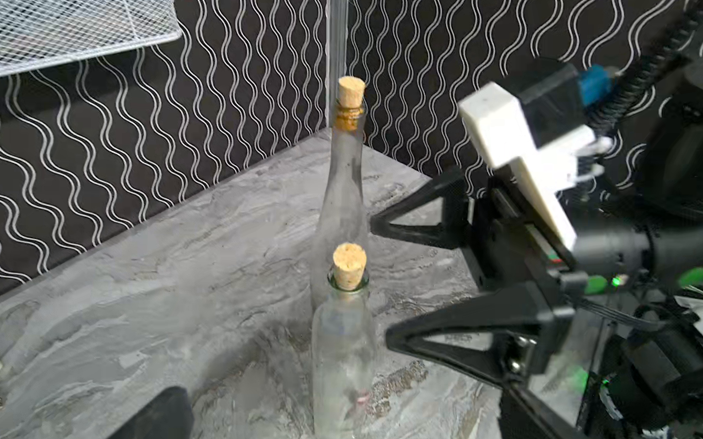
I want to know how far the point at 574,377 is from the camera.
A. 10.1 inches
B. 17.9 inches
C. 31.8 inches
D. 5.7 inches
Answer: B
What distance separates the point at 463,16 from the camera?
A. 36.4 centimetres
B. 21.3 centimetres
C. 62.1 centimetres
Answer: C
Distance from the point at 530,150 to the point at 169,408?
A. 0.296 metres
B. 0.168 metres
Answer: B
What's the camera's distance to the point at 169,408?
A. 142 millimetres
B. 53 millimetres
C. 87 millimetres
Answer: C
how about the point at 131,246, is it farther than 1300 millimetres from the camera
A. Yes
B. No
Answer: B
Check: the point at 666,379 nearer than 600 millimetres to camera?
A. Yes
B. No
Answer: A
